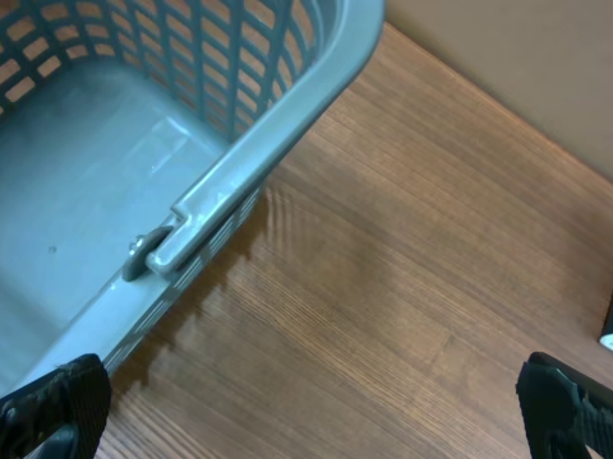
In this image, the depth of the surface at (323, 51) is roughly 16.5 cm.
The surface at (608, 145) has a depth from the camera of 46.8 cm.
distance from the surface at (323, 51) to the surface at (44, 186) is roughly 33.3 cm
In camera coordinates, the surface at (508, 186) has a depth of 48.4 cm.
